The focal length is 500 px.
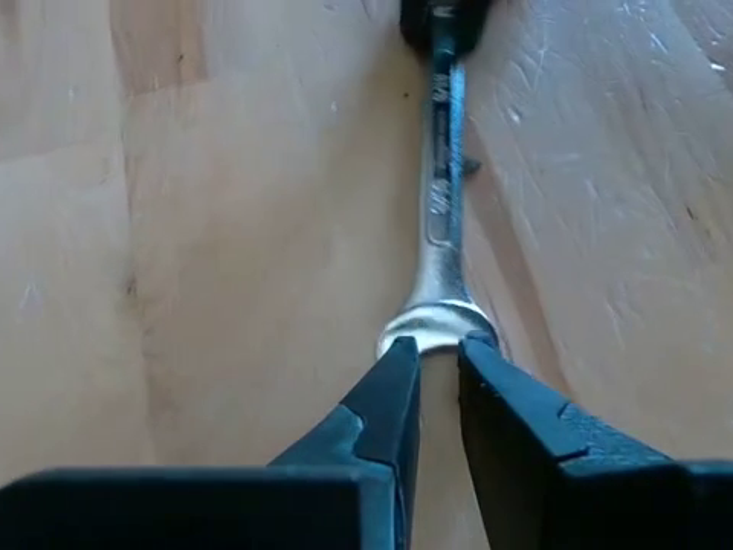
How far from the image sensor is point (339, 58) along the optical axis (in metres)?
0.151

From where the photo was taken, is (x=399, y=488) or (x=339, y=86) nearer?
(x=399, y=488)

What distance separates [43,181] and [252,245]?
6.3 centimetres

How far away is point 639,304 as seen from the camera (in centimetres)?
12.0

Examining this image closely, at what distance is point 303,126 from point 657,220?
0.331 feet

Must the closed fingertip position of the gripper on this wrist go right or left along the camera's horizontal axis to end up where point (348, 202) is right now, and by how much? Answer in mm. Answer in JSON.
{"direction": "left", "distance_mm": 21}

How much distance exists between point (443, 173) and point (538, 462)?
8.7 centimetres

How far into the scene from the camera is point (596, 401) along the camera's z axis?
11.2cm

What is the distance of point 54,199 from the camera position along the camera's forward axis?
0.138 metres

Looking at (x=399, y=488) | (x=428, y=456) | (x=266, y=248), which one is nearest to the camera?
(x=399, y=488)

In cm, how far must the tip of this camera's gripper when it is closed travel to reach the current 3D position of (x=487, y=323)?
1.8

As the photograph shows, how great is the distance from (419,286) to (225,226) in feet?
0.175

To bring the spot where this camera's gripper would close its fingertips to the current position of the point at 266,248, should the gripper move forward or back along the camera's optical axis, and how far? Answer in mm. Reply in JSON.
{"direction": "forward", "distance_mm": 21}

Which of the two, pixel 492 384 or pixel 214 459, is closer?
pixel 492 384

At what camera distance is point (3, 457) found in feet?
0.374

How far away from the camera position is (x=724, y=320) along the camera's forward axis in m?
0.117

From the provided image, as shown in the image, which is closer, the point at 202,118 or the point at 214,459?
the point at 214,459

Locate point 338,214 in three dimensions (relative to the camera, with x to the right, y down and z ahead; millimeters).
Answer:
(-7, -16, 132)

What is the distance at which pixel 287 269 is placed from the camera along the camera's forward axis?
12.7 centimetres

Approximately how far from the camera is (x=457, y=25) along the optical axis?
0.488 ft

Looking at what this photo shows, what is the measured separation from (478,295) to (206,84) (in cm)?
10.1

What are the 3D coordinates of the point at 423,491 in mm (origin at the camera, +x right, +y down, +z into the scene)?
(13, 47, 107)

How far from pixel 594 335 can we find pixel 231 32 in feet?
0.455

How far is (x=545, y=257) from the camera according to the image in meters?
0.125

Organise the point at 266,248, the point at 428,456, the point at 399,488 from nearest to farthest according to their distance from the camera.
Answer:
the point at 399,488 → the point at 428,456 → the point at 266,248

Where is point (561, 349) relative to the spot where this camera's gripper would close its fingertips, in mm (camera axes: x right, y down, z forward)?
(30, -1, 8)

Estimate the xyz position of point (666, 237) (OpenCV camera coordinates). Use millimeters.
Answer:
(79, -10, 126)
